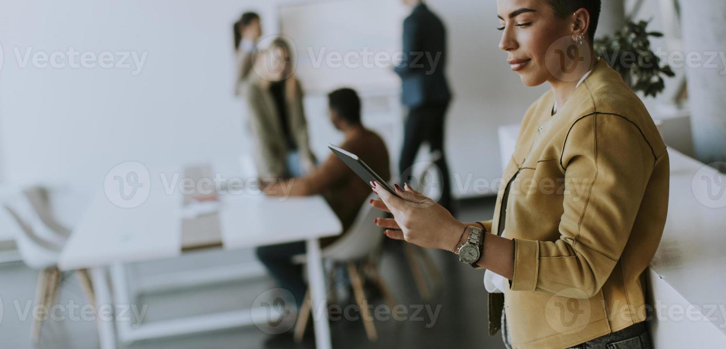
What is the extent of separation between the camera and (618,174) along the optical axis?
118 cm

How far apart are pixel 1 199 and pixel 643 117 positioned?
390 cm

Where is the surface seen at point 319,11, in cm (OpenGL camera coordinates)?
(-32, 123, -586)

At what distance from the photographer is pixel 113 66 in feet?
20.2

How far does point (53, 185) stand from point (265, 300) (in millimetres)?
2735

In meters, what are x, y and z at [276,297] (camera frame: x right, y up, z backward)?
(-0.48, -0.68, -4.33)

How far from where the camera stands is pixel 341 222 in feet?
12.9

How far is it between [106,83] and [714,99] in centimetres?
469

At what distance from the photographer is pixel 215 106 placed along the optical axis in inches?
244

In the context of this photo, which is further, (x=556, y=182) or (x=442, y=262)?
(x=442, y=262)

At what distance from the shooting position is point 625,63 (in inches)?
117

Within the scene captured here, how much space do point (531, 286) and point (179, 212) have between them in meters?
2.88

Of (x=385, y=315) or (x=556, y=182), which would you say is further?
(x=385, y=315)

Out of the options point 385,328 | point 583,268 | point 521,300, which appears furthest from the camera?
point 385,328

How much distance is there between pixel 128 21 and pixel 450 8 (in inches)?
99.1

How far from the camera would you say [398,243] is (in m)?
5.38

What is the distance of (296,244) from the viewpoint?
3935 mm

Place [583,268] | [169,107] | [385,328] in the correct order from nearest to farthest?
[583,268]
[385,328]
[169,107]

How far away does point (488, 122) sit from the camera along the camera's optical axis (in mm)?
6223

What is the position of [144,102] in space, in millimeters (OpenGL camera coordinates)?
(-1716, 566, -6165)

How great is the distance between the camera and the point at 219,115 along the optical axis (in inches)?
244

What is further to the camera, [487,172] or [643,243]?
[487,172]

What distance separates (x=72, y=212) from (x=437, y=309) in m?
3.58
